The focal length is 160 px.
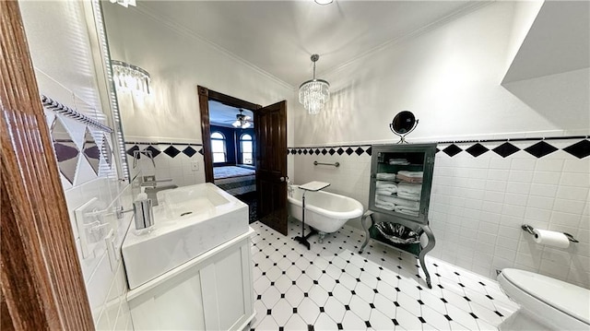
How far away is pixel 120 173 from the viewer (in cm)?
80

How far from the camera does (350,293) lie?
1.37m

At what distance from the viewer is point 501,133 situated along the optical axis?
133cm

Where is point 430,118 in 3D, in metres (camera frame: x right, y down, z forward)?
(1.37, -0.47, 1.64)

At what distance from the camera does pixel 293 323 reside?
117 cm

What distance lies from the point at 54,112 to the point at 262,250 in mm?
1937

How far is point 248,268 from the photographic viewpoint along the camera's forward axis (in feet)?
3.43

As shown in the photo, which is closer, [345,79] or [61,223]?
[61,223]

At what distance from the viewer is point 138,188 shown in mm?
1198

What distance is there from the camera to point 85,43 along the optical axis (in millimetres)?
575

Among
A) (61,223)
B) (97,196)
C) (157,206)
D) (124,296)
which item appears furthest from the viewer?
(157,206)

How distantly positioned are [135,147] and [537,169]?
10.7ft

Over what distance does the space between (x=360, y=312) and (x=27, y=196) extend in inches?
67.2

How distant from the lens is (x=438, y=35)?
1.54m

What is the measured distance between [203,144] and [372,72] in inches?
85.2

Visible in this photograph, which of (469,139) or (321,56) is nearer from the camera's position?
(469,139)

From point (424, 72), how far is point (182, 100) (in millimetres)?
2482

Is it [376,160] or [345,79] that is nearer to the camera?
[376,160]

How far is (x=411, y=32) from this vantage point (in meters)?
1.65

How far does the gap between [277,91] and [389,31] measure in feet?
5.02

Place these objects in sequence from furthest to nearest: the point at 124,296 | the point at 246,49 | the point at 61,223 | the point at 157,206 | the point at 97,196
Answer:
the point at 246,49 > the point at 157,206 > the point at 124,296 > the point at 97,196 > the point at 61,223

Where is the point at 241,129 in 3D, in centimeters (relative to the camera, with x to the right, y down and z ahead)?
(-223, -149, 670)

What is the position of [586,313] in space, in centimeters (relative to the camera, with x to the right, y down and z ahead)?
(149, 76, 83)
